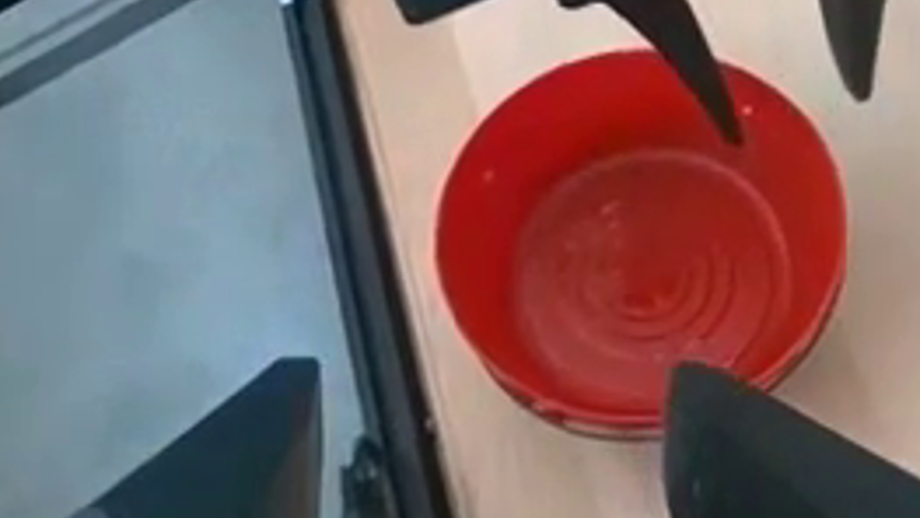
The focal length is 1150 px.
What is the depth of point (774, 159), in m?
0.365
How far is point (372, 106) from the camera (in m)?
0.520
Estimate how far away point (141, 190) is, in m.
1.899
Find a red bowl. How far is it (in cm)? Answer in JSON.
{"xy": [645, 243], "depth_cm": 39.0}
